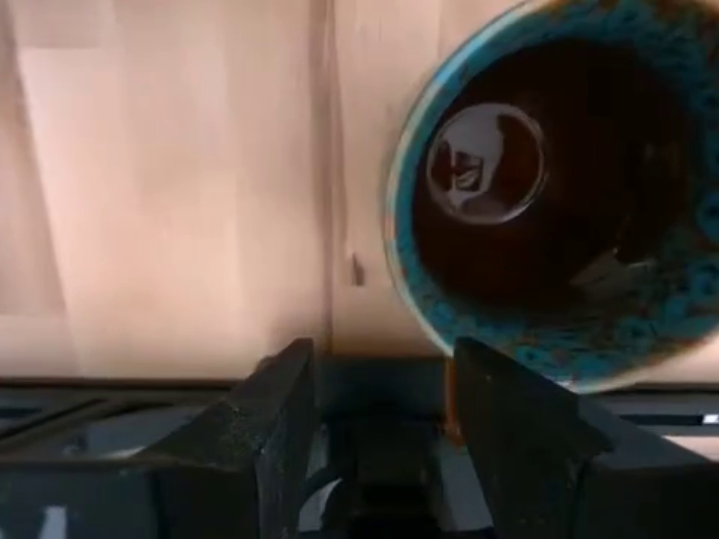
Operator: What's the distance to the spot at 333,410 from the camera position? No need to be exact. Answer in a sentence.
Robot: The distance from the camera to the spot at 333,410 is 24cm.
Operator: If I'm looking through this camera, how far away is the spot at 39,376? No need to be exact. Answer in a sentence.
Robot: The spot at 39,376 appears at a camera distance of 26cm.
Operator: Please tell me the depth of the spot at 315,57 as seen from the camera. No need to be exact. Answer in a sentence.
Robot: The scene depth at the spot at 315,57 is 21cm.
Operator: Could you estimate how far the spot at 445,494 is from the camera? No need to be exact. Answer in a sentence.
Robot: The camera sees the spot at 445,494 at a depth of 18cm.
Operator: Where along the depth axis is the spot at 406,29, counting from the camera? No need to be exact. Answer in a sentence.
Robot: The distance between the lens and the spot at 406,29 is 21cm.
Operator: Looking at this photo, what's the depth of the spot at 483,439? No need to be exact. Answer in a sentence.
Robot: The z-distance from the camera to the spot at 483,439 is 9cm.
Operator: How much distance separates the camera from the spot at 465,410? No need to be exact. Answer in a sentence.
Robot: From the lens, the spot at 465,410 is about 10cm away.
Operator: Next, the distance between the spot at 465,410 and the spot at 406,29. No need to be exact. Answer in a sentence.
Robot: The 3D distance between the spot at 465,410 and the spot at 406,29 comes to 17cm.
